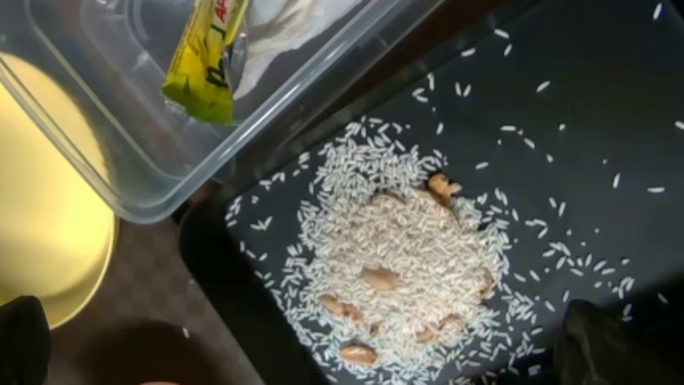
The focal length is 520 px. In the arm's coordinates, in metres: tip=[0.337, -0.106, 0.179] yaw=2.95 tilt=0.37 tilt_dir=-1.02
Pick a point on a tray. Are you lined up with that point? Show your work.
Tray: at (641, 31)
Going straight down, the gripper lands at: (386, 167)
Error right in the picture ≈ 0.112 m
Error up in the picture ≈ 0.069 m
Picture right, in the arm's axes = (cos(yaw), sin(yaw)) = (cos(2.95), sin(2.95)) = (-0.982, 0.190)
Picture up, in the arm's axes = (-sin(yaw), cos(yaw)) = (-0.190, -0.982)
Move = error right · picture right + error up · picture up = 0.112 · (-0.982, 0.190) + 0.069 · (-0.190, -0.982) = (-0.123, -0.046) m
Target = tip + move = (0.337, -0.106) + (-0.123, -0.046) = (0.214, -0.152) m
Length of the move = √((-0.123)² + (-0.046)²) = 0.131 m
Lined up (within 0.02 m)? 0.131 ≥ 0.02, so no
